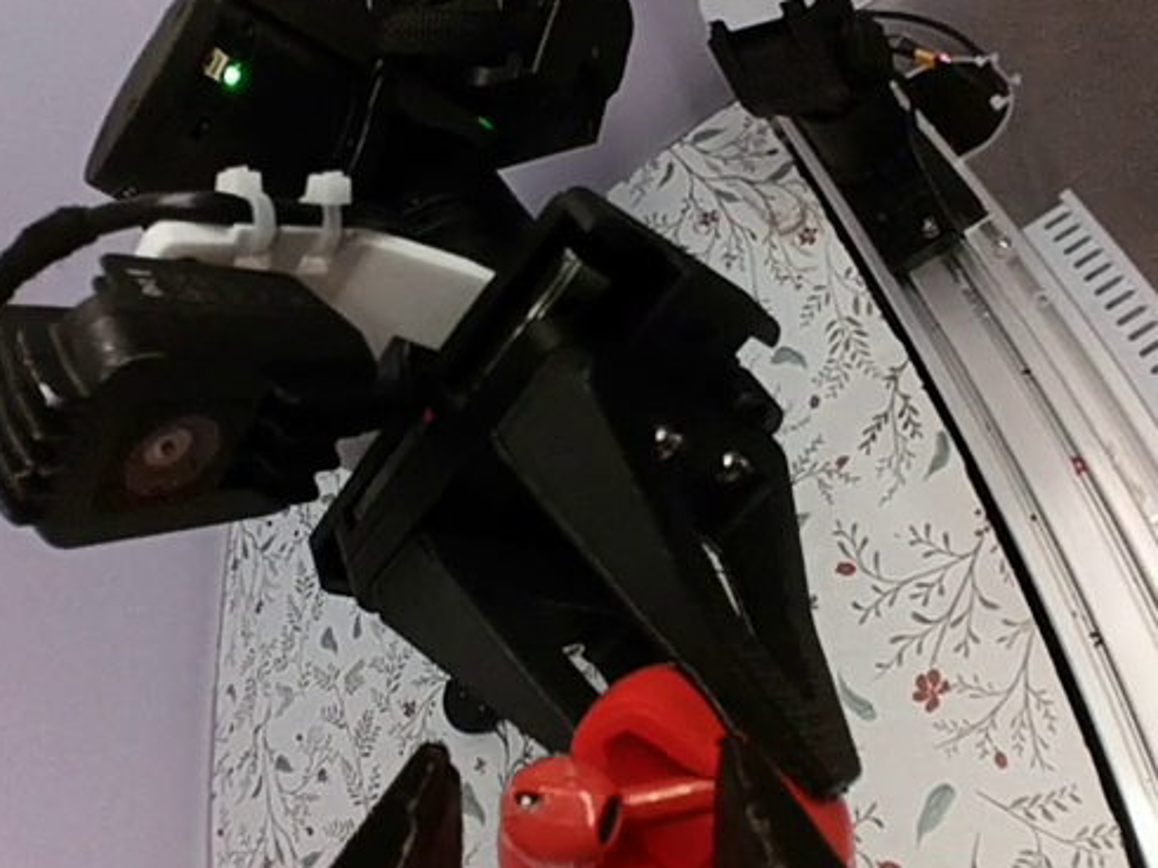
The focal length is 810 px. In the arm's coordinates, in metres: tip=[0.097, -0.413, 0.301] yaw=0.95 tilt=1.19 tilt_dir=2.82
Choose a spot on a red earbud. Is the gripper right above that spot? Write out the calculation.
Red earbud: at (569, 814)
Where the gripper would land: (642, 785)
Offset right in the picture: about -0.007 m
Offset up in the picture: about -0.005 m
Picture right, in the arm's axes = (cos(yaw), sin(yaw)) = (cos(0.95), sin(0.95)) = (0.582, 0.813)
Picture up, in the arm's axes = (-sin(yaw), cos(yaw)) = (-0.813, 0.582)
Move = offset right * picture right + offset up * picture up = -0.007 * (0.582, 0.813) + (-0.005) * (-0.813, 0.582) = (0.000, -0.009) m
New position = tip + move = (0.097, -0.413) + (0.000, -0.009) = (0.097, -0.422) m
Length of the move = sqrt(0.000^2 + (-0.009)^2) = 0.009 m
Lined up (within 0.02 m)? 0.009 < 0.02, so yes
